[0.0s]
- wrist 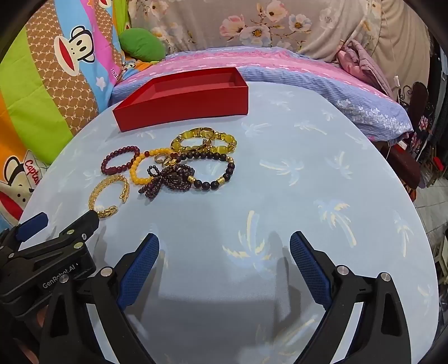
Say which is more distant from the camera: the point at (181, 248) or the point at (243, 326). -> point at (181, 248)
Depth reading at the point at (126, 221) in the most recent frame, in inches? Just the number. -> 5.9
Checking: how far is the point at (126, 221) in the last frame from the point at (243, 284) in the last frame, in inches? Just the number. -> 4.8
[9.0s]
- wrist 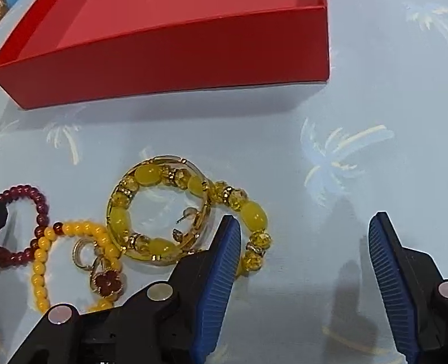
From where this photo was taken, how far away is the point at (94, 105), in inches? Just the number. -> 8.7
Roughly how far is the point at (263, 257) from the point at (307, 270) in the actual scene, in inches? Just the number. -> 0.8
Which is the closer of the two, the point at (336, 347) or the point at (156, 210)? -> point at (336, 347)
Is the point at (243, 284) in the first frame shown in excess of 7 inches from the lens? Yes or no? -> no
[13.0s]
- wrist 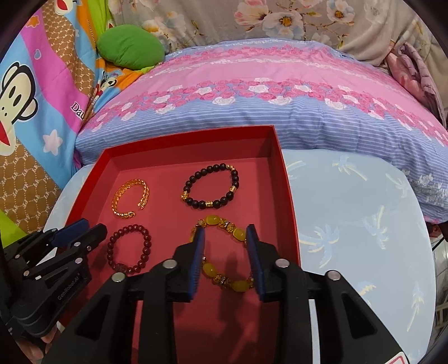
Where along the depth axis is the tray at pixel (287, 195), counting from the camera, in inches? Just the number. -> 4.9
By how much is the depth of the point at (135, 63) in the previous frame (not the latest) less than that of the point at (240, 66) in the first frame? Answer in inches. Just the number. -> 11.2
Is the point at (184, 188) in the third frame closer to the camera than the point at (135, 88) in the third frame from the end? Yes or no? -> yes
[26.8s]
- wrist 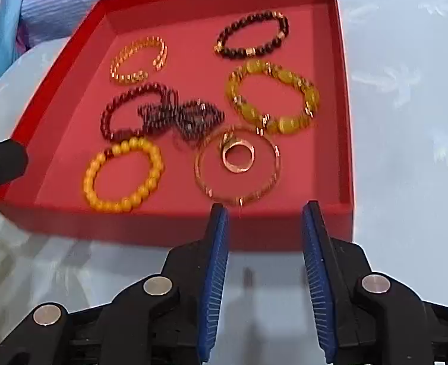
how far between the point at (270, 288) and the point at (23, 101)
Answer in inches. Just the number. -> 13.2
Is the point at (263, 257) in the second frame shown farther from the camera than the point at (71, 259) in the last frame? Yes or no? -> no
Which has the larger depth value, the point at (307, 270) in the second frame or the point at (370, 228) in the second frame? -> point at (307, 270) in the second frame
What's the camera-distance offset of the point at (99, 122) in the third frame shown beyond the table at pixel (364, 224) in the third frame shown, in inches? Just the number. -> 7.3
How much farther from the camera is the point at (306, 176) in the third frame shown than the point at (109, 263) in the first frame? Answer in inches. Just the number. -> 2.6
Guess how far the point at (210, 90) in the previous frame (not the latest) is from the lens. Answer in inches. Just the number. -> 11.7
